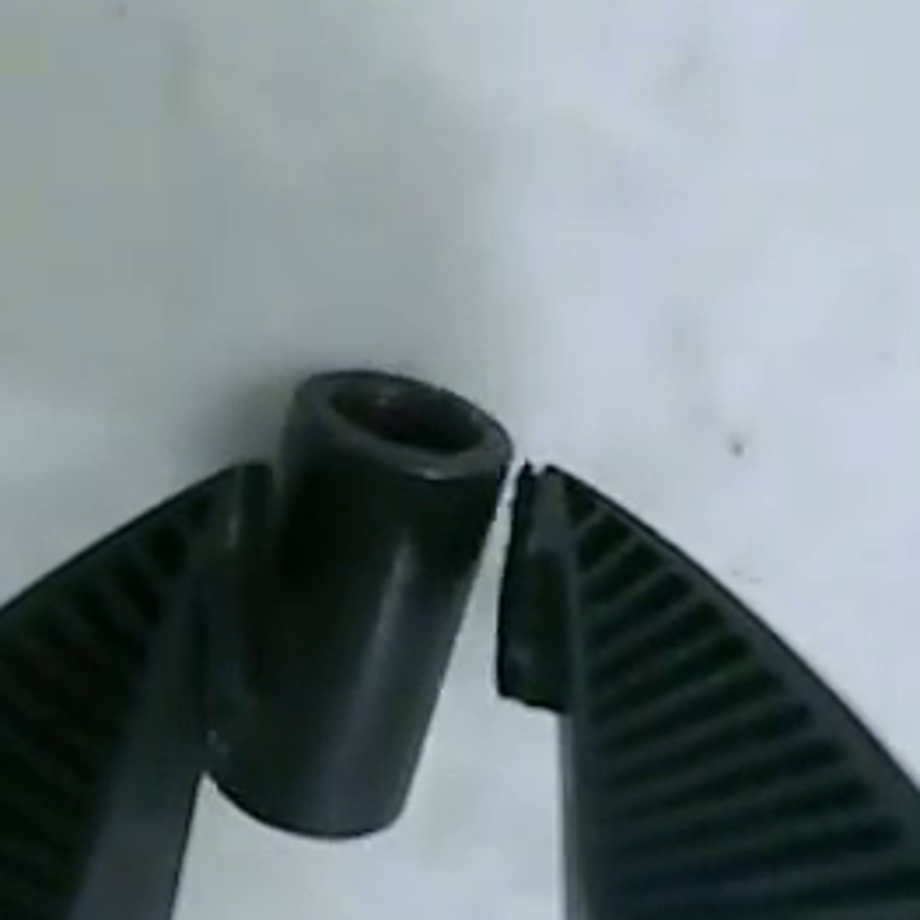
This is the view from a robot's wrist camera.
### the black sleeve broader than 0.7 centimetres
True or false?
True.

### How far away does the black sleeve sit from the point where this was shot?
12.1 centimetres.

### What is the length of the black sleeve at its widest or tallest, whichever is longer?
3.7 centimetres.

